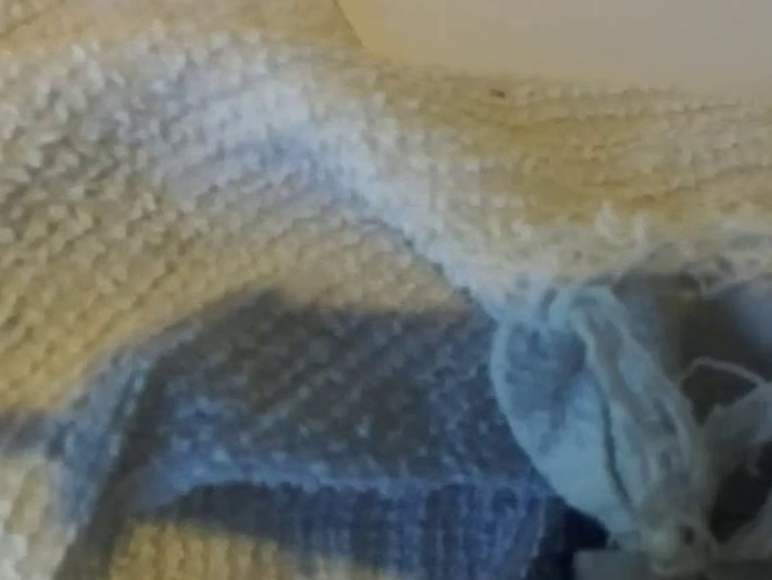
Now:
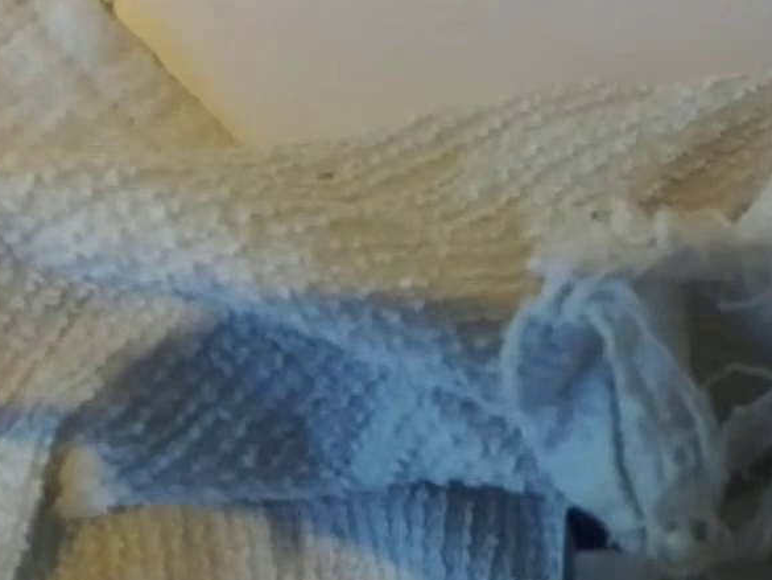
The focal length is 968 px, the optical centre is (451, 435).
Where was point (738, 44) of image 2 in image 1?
out of view
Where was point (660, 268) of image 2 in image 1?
moved
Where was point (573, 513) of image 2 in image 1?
moved
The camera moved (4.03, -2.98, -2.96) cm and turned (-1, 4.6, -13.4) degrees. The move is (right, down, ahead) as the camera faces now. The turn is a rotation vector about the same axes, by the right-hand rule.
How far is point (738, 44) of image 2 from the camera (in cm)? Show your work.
Same point in image 1: out of view, so can't triangulate
Depth ≈ 20.9 cm
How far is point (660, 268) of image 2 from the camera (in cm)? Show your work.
Same point in image 1: it moved, so can't triangulate
Depth ≈ 13.3 cm
